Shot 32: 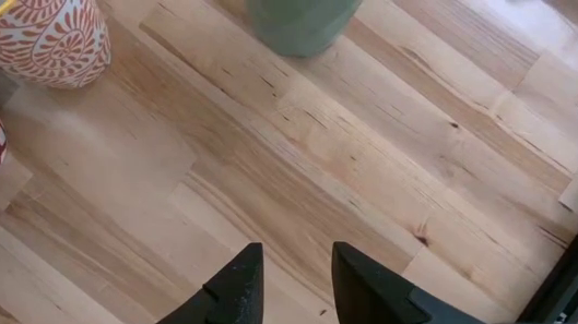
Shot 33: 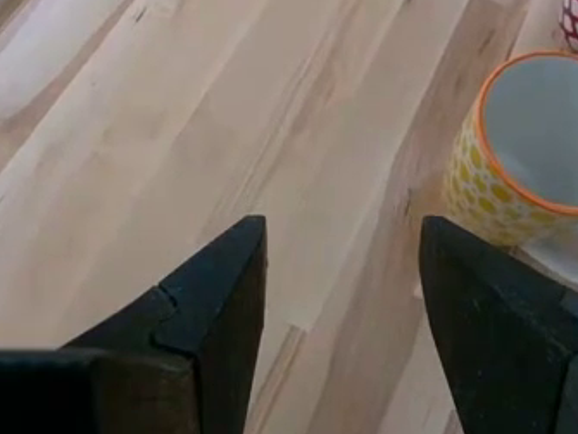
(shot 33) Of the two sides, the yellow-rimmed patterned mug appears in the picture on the right.
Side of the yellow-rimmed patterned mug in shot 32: left.
